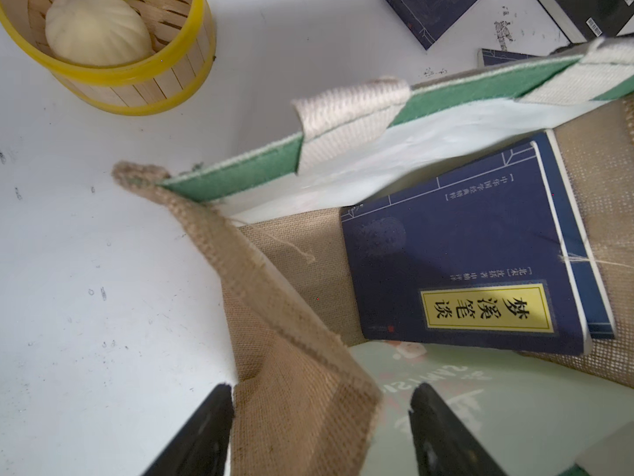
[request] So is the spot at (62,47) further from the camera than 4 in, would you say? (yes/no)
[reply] Yes.
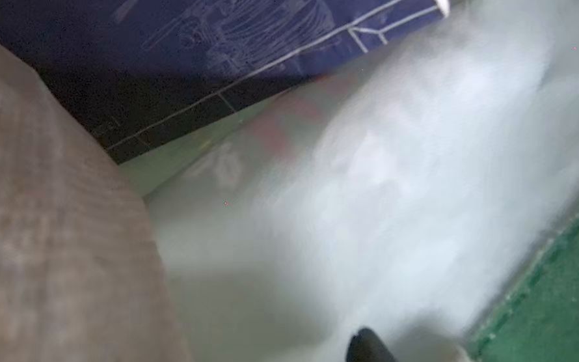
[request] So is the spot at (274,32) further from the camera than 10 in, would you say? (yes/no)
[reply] No.
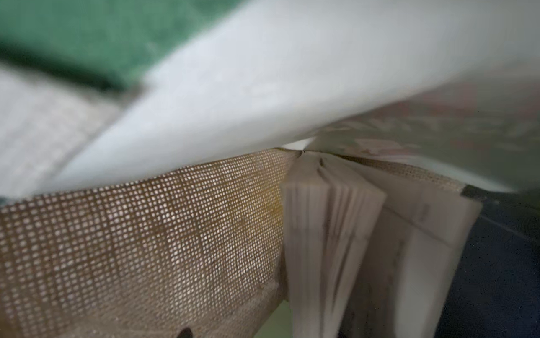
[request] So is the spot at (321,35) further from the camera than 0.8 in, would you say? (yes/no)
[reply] Yes.
